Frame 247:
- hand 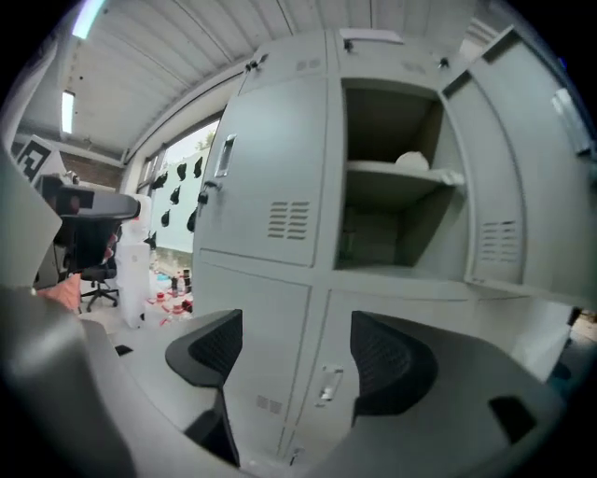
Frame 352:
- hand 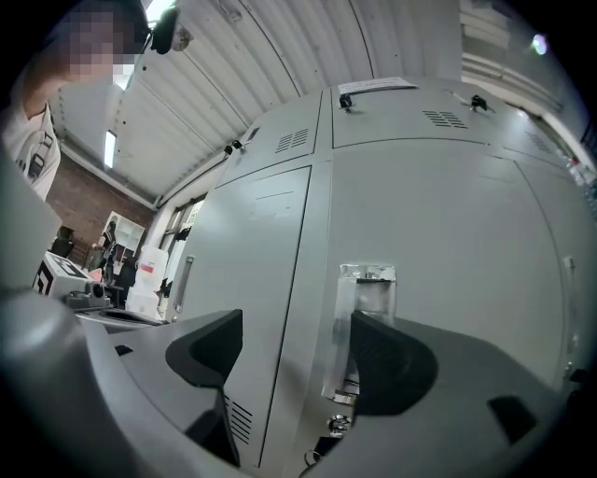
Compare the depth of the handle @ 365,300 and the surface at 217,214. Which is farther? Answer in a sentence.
Of the handle @ 365,300 and the surface at 217,214, the one with the larger depth is the surface at 217,214.
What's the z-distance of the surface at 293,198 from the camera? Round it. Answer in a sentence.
From where the picture was taken, the surface at 293,198 is about 17 centimeters away.
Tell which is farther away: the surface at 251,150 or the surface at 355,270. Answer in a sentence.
Of the surface at 251,150 and the surface at 355,270, the one with the larger depth is the surface at 251,150.
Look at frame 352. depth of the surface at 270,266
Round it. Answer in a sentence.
The surface at 270,266 sits 14 centimeters from the camera.
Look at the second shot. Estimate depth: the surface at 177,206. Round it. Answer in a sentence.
By my estimate, the surface at 177,206 is 269 centimeters from the camera.
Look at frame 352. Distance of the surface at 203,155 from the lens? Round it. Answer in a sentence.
Seen from the camera, the surface at 203,155 lies at a depth of 173 centimeters.
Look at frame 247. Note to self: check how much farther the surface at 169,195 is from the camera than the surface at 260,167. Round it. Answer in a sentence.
Relative to the camera, the surface at 169,195 is deeper than the surface at 260,167 by 124 centimeters.
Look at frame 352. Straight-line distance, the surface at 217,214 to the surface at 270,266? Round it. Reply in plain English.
Straight-line distance, the surface at 217,214 to the surface at 270,266: 17 centimeters.
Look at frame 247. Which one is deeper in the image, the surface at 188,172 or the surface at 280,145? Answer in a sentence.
Of the surface at 280,145 and the surface at 188,172, the camera is farther from the surface at 188,172.
